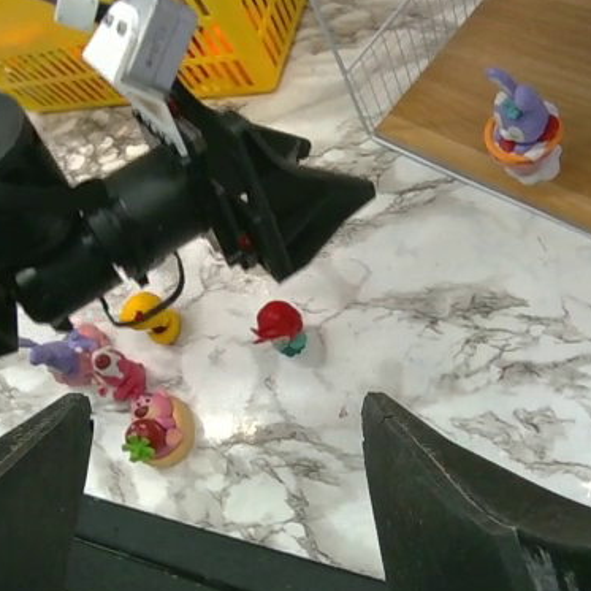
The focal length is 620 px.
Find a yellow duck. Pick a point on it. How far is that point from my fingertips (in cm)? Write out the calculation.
Where the fingertips would meet: at (224, 407), depth ≈ 14.9 cm
Yellow duck: at (162, 328), depth ≈ 56.0 cm
Ahead = object depth - fingertip depth = 56.0 - 14.9 = 41.1 cm
Right of the fingertips ≈ -7.2 cm
Down from the fingertips ≈ -1.6 cm
Total distance = sqrt(ahead^2 + right^2 + down^2) = sqrt(41.1^2 + (-7.2)^2 + (-1.6)^2) = 41.8 cm
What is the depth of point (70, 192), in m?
0.30
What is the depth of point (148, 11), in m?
0.27
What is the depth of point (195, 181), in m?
0.32
